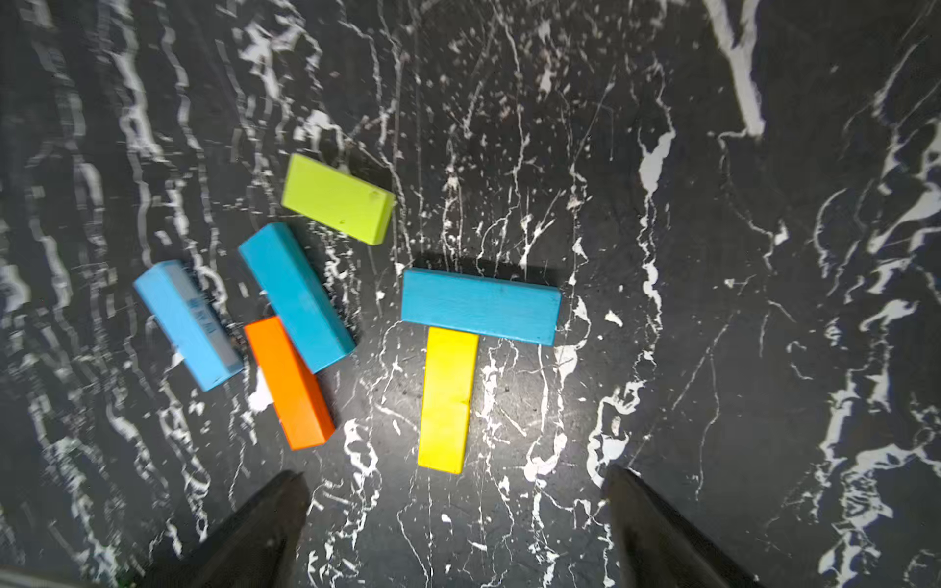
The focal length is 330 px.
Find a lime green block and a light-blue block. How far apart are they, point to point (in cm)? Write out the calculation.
Lime green block: at (334, 199), depth ≈ 19.1 cm
Light-blue block: at (272, 254), depth ≈ 20.6 cm
Offset in the image plane ≈ 5.2 cm
Depth offset = 20.6 - 19.1 = 1.5 cm
Total distance = sqrt(offset in the image plane^2 + depth offset^2) = sqrt(5.2^2 + 1.5^2) = 5.4 cm
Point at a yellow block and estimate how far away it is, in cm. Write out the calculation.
Pixel: (449, 364)
Edges: (437, 469), (454, 331)
Size in pixels = sqrt((454 - 437)^2 + (469 - 331)^2) = 139 px
Actual size ≈ 9.0 cm
Distance from the camera = focal length * actual size / size in pixels = 330 * 9.0 / 139 = 21.4 cm
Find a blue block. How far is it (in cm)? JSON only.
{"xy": [164, 286], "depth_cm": 22.5}
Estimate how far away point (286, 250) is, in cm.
20.5
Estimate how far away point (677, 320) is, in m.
0.184
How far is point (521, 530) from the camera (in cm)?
23.2
